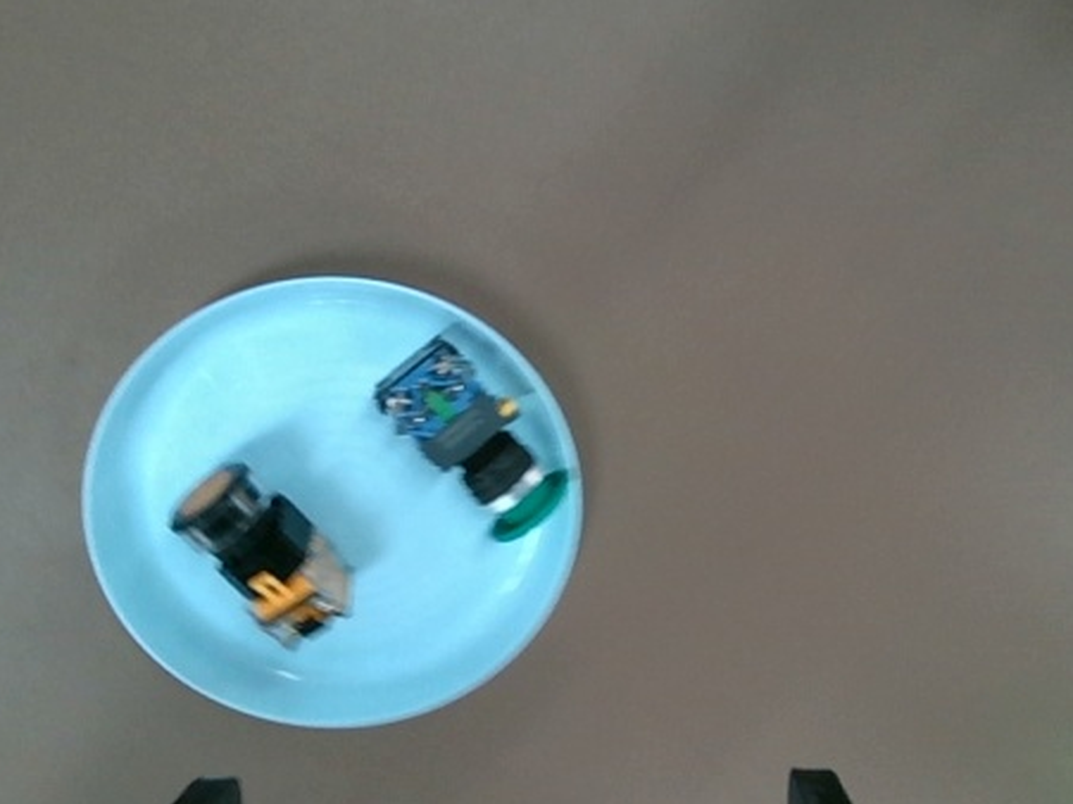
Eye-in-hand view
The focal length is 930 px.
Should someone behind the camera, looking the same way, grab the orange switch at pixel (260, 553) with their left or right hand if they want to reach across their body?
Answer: right
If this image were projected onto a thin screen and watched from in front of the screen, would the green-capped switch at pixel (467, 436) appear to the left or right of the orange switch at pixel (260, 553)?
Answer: right
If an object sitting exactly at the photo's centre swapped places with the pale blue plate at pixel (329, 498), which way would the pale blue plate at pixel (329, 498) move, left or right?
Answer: right
